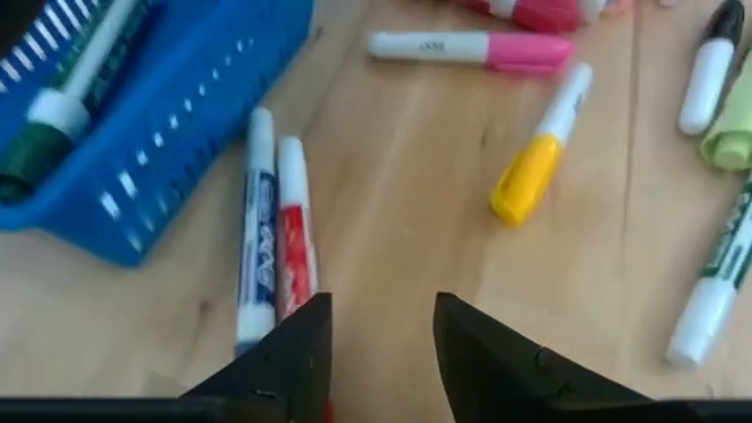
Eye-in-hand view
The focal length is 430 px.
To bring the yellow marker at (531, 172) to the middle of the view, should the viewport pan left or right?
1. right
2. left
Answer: 1. right
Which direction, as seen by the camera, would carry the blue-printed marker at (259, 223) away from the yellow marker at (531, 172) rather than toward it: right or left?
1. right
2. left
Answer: 2. left
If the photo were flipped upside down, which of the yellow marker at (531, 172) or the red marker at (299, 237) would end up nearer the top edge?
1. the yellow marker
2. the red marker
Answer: 2. the red marker
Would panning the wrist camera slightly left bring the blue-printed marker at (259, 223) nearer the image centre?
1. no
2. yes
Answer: 2. yes
